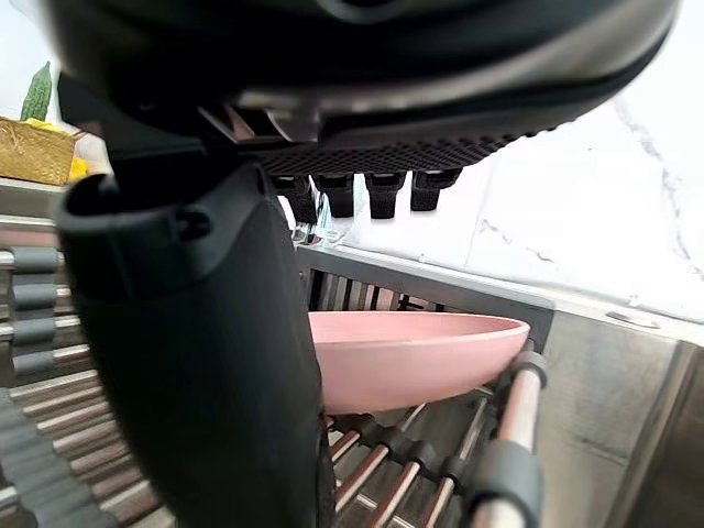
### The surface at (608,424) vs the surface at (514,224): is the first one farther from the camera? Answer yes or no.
No.

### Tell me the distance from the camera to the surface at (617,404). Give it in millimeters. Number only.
172

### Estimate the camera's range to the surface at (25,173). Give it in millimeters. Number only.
666

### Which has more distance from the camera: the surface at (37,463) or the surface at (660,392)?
surface at (660,392)

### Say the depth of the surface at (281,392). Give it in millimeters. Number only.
65

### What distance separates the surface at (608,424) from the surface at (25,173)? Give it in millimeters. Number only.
993

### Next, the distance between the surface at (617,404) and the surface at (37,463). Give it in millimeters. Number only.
252

